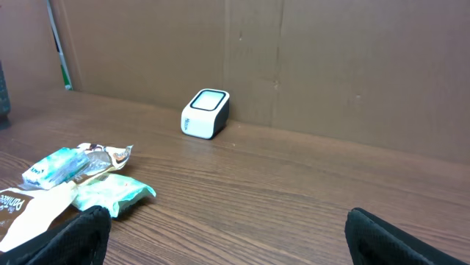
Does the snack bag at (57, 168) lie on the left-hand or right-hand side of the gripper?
Left.
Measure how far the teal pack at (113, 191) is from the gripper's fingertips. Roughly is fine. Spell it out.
Thirty-one centimetres.
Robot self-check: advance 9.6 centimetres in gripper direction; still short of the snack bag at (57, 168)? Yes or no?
Yes.
